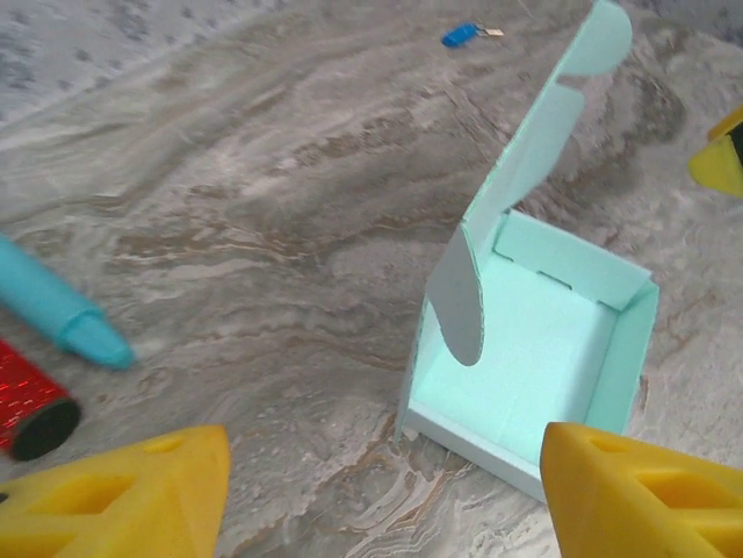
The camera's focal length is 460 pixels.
(1) how much left or right till im lined up with the turquoise cylindrical marker at <71, 320>
Roughly is fine.
Solution: 18 centimetres to the left
(2) For alignment with the red glittery cylinder, what lateral step should the arm take? Roughly is fine.
Solution: 18 centimetres to the left
(3) left or right for the paper box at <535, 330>
Solution: right
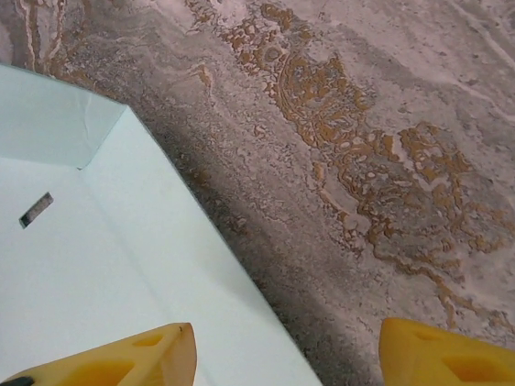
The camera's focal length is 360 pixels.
(4) how much left or right till im lined up with the box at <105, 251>
Roughly is fine.
Solution: 7 centimetres to the left
